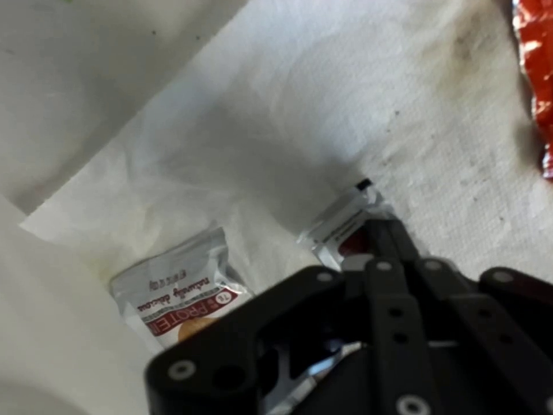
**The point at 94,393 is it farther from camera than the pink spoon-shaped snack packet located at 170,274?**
I'd need a view that shows the pink spoon-shaped snack packet, and this one doesn't.

